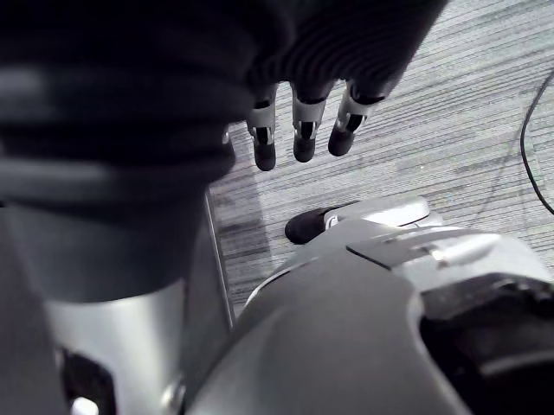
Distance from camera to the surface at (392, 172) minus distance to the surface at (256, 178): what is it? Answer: -4.1 in.
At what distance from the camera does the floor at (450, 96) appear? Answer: 19.6 in.
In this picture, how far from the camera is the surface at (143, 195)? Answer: 2.0 in.
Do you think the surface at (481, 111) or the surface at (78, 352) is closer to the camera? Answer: The surface at (78, 352).
